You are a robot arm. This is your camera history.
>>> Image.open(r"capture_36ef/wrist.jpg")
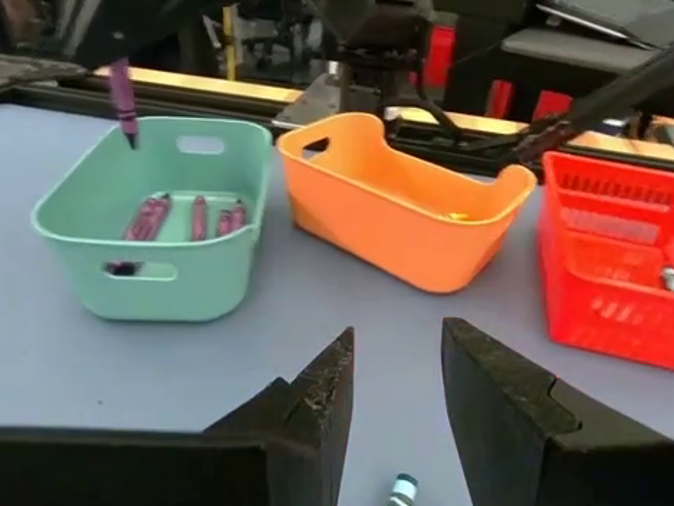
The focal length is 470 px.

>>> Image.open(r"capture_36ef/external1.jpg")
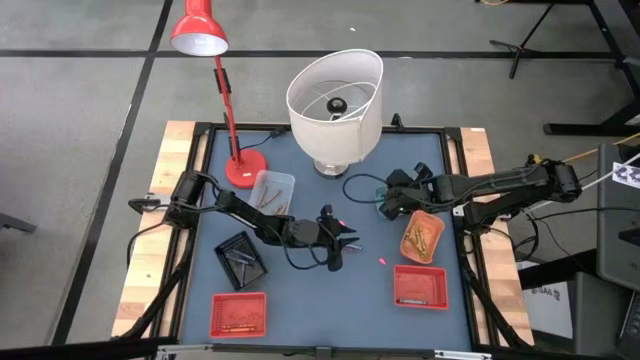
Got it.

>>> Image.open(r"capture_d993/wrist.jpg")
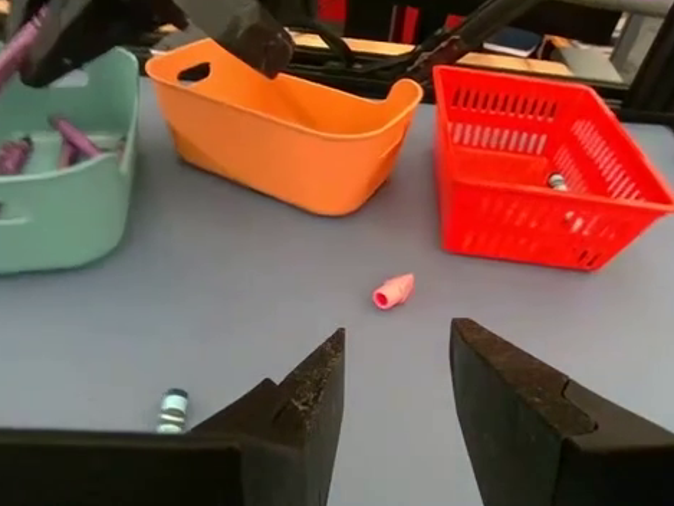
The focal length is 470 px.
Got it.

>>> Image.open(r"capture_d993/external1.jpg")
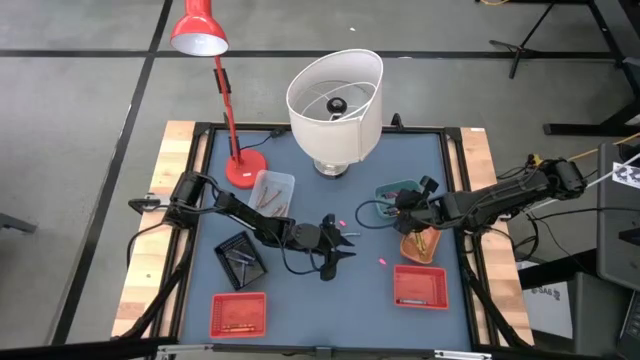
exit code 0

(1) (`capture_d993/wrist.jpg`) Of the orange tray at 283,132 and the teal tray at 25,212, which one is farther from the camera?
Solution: The orange tray.
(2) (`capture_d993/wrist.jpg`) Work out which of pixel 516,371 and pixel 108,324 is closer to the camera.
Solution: Pixel 516,371.
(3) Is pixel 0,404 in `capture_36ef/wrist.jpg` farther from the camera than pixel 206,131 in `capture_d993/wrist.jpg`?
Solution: No.
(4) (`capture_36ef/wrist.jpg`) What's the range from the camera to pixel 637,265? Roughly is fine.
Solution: 32 centimeters.
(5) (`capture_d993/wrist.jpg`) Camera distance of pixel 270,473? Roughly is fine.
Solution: 4 centimeters.
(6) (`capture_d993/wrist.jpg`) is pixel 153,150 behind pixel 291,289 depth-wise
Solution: Yes.
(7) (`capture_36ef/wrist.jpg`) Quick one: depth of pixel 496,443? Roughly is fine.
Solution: 7 centimeters.
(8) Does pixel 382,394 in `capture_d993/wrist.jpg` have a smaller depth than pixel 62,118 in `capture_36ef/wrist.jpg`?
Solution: Yes.
